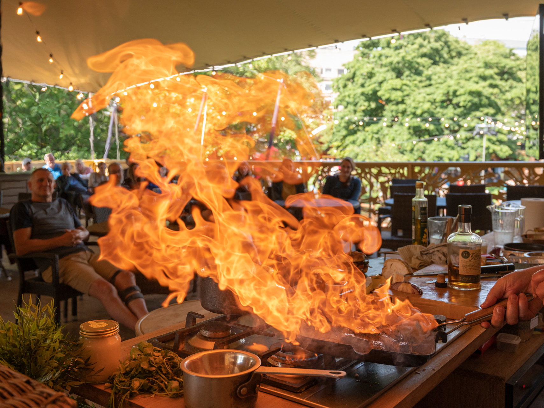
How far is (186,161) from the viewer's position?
7.83 feet

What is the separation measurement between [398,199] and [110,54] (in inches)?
234

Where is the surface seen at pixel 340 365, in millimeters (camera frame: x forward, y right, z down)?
(1054, 162, 380)

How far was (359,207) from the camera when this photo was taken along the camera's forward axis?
6.43m

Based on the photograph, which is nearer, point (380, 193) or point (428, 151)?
point (380, 193)

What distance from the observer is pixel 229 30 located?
22.2 feet

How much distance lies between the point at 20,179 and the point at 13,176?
5.9 inches

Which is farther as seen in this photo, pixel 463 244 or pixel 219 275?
pixel 463 244

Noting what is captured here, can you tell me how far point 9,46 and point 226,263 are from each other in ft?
26.5

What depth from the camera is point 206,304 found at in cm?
127

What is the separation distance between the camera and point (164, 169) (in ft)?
24.9

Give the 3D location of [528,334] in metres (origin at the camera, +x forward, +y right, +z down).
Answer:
(1.74, 1.00, 0.51)

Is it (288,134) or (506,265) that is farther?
(288,134)

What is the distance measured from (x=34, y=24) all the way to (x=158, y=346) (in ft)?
23.7

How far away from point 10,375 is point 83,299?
14.6ft

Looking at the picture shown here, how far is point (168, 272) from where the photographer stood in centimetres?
193

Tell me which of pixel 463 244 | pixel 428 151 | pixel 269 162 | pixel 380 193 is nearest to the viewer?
pixel 463 244

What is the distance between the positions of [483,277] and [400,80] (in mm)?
17156

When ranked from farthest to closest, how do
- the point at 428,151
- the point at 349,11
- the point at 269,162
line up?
the point at 428,151, the point at 269,162, the point at 349,11

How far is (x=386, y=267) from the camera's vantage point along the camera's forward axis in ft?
6.08

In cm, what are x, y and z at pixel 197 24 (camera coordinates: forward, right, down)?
(659, -109, -262)

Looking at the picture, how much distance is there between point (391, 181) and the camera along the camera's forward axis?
7963 mm

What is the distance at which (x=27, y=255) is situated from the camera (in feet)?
11.3
